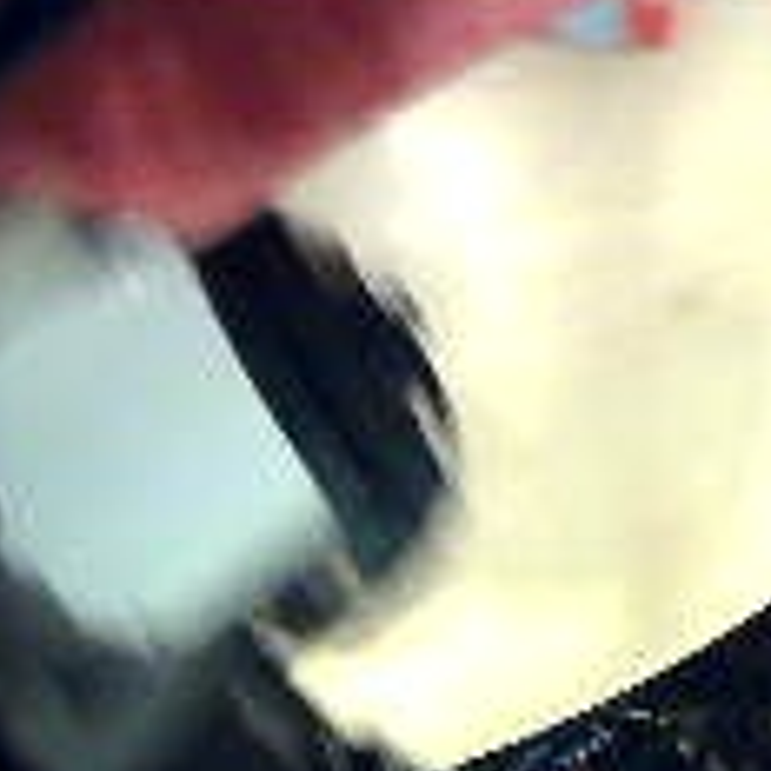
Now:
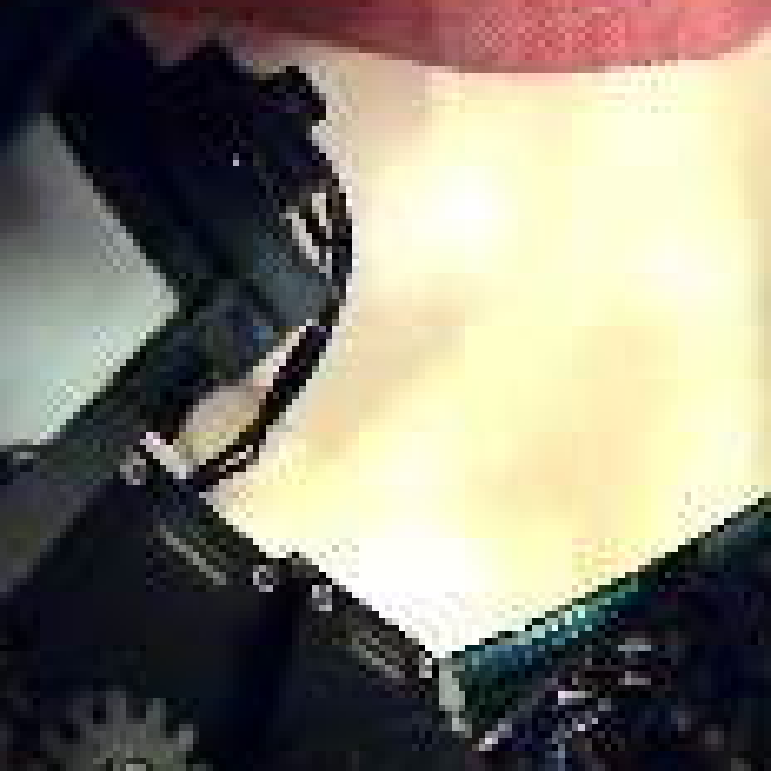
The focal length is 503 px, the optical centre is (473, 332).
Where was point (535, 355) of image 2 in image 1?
[571, 489]
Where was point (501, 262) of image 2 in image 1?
[531, 373]
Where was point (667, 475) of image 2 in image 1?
[717, 584]
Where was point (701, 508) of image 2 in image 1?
[747, 606]
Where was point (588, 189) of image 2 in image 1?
[665, 256]
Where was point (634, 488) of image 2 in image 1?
[678, 605]
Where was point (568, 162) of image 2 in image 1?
[640, 216]
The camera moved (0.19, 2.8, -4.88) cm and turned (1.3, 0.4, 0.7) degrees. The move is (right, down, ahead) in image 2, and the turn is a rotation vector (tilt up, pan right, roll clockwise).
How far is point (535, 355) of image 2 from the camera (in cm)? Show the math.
Same point in image 1: (571, 489)
Lens distortion: small
Corrected for the turn = (571, 489) rotated by (-1.3, -0.4, -0.7) degrees = (570, 500)
Parallax in y = 500 - 355 = 145 px
Pixels from centre = 500 - 332 = 168 px
Depth = (focal length · move down - pixels from centre · move ahead) / parallax = (503 · 2.8 - 168 · (-4.88)) / 145 = (1408.4 - (-819.84)) / 145 = 2228.24 / 145 = 15.4 cm
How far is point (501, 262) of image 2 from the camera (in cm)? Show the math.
Same point in image 1: (531, 373)
Lens distortion: small
Corrected for the turn = (531, 373) rotated by (-1.3, -0.4, -0.7) degrees = (528, 384)
Parallax in y = 384 - 262 = 122 px
Pixels from centre = 384 - 332 = 52 px
Depth = (focal length · move down - pixels from centre · move ahead) / parallax = (503 · 2.8 - 52 · (-4.88)) / 122 = (1408.4 - (-253.76)) / 122 = 1662.16 / 122 = 13.6 cm
